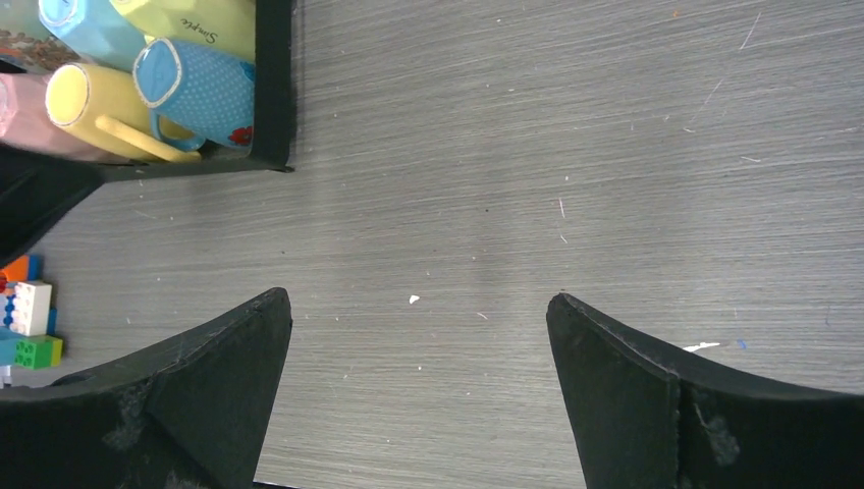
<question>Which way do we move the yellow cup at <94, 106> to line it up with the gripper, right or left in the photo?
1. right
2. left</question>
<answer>1.</answer>
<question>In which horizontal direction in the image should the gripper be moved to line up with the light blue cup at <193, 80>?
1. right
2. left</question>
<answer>2.</answer>
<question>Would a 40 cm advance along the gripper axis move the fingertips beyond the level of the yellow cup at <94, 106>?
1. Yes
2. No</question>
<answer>1.</answer>
